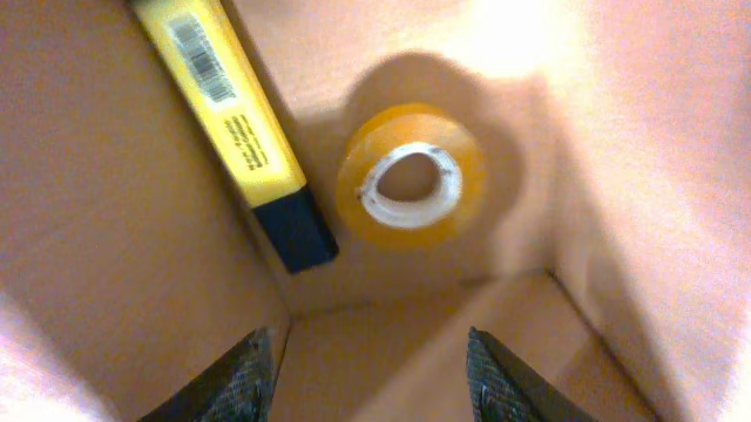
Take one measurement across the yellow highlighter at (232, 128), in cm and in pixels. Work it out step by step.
Real span ≈ 2.5 cm
Edges: (211, 141), (270, 108)
Span in pixels = √((270 - 211)² + (141 - 108)²) = 68 px
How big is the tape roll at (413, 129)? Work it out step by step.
Real span ≈ 5.8 cm
Edges: (391, 246), (435, 109)
Span in pixels = √((435 - 391)² + (246 - 109)²) = 144 px
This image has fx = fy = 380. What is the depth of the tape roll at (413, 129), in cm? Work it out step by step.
Depth = focal length · real span / span in pixels = 380 · 5.8 / 144 = 15.3 cm
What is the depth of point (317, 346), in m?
0.173
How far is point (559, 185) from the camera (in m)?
0.152
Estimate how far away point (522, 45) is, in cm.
13.9
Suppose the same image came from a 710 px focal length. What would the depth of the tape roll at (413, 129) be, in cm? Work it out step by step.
Depth = focal length · real span / span in pixels = 710 · 5.8 / 144 = 28.6 cm
